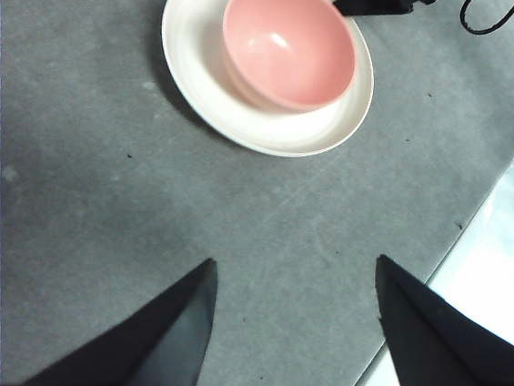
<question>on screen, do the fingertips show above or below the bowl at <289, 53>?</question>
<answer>Below.</answer>
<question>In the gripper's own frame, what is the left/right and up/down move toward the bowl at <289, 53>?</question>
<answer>9 mm left, 35 mm up.</answer>
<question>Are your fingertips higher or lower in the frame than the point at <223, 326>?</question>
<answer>Higher.</answer>
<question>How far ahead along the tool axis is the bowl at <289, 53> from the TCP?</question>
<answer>~334 mm.</answer>
